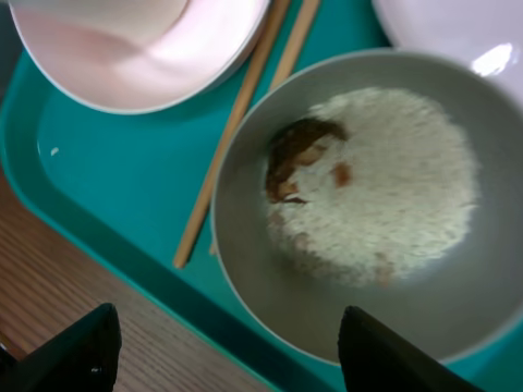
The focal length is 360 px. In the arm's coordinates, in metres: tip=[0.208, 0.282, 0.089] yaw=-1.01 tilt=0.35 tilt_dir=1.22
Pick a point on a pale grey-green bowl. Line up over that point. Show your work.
Pale grey-green bowl: at (460, 306)
Going straight down, the gripper lands at: (262, 247)
Gap right in the image ~ 0.080 m
Gap up in the image ~ -0.015 m
Image right, in the arm's axes = (cos(yaw), sin(yaw)) = (cos(-1.01), sin(-1.01)) = (0.532, -0.847)
Image up, in the arm's axes = (-sin(yaw), cos(yaw)) = (0.847, 0.532)
Move = gap right * image right + gap up * image up = 0.080 * (0.532, -0.847) + (-0.015) * (0.847, 0.532) = (0.030, -0.076) m
Target = tip + move = (0.208, 0.282) + (0.030, -0.076) = (0.238, 0.206) m
Distance to move = sqrt(0.030**2 + (-0.076)**2) = 0.082 m
Lined up before the move (within 0.02 m)? 0.082 >= 0.02, so no
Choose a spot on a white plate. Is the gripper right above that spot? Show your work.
White plate: at (510, 37)
Going straight down, the gripper lands at: (262, 247)
Gap right in the image ~ 0.100 m
Gap up in the image ~ 0.092 m
Image right, in the arm's axes = (cos(yaw), sin(yaw)) = (cos(-1.01), sin(-1.01)) = (0.532, -0.847)
Image up, in the arm's axes = (-sin(yaw), cos(yaw)) = (0.847, 0.532)
Move = gap right * image right + gap up * image up = 0.100 * (0.532, -0.847) + 0.092 * (0.847, 0.532) = (0.131, -0.036) m
Target = tip + move = (0.208, 0.282) + (0.131, -0.036) = (0.339, 0.246) m
Distance to move = sqrt(0.131**2 + (-0.036)**2) = 0.136 m
Lined up (within 0.02 m)? 0.136 >= 0.02, so no
